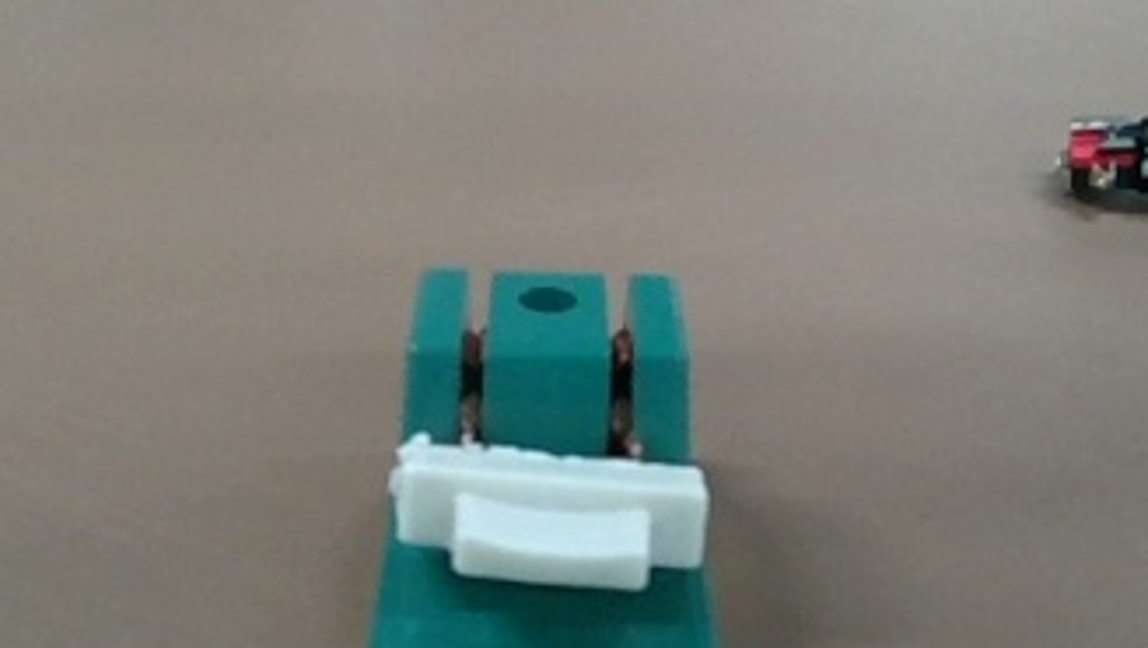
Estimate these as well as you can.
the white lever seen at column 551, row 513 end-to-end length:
3.7 centimeters.
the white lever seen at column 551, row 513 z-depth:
16.1 centimeters.
